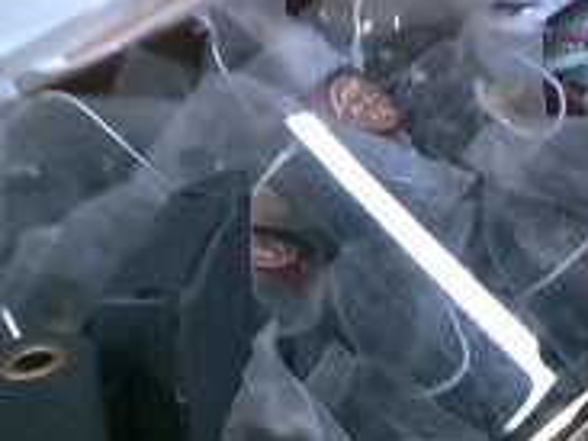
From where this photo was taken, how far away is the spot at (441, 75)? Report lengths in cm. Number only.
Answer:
15.0
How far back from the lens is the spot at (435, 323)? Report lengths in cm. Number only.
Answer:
12.6
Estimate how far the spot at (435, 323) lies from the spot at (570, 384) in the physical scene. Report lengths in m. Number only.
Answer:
0.026
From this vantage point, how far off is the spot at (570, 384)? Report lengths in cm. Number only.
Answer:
11.0
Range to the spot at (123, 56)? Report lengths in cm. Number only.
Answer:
16.2
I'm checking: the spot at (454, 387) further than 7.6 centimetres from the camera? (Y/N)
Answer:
Y
